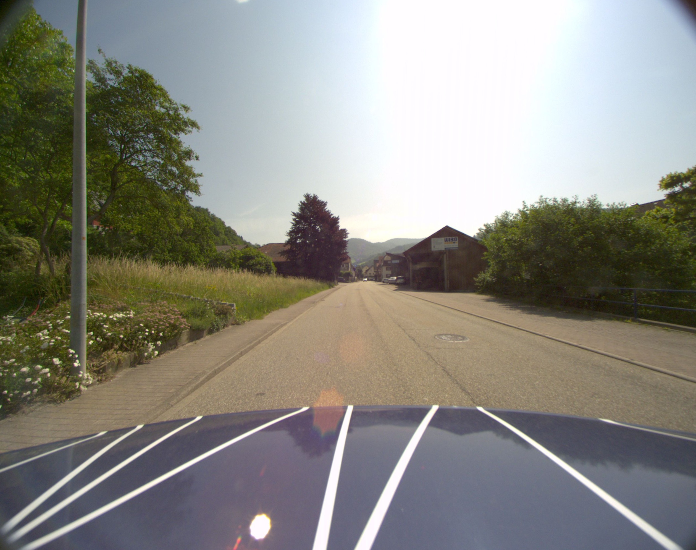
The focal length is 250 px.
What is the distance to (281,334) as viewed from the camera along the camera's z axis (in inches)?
300

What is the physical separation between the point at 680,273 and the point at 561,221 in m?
4.38

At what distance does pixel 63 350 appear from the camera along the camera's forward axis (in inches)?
133

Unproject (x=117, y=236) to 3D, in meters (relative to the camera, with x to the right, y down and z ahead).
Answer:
(-17.07, -2.81, 18.86)

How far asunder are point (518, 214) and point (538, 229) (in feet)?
19.8

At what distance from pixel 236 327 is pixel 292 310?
4.83 meters

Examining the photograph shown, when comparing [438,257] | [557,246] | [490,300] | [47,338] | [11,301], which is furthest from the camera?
[438,257]

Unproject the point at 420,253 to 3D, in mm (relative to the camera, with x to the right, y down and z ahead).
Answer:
(8960, -2704, 31109)

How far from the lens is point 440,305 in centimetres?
1405

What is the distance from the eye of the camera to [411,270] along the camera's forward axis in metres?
39.2

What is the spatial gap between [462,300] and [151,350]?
1691cm

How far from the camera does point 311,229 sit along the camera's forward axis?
37162 millimetres

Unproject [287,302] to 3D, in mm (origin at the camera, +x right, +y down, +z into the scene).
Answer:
(-3425, 1573, 14292)

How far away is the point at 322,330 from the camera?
8.03m

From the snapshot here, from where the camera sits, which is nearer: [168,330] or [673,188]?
[168,330]

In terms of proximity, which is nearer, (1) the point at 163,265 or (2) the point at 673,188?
(1) the point at 163,265

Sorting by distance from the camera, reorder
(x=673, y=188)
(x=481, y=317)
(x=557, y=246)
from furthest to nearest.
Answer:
(x=673, y=188) → (x=557, y=246) → (x=481, y=317)

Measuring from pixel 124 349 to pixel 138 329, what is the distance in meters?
0.43

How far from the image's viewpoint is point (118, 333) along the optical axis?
4547 mm

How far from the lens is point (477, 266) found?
1150 inches

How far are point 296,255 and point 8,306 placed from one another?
31961 millimetres

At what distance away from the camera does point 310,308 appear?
1394 centimetres

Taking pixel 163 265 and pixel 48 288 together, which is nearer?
pixel 48 288
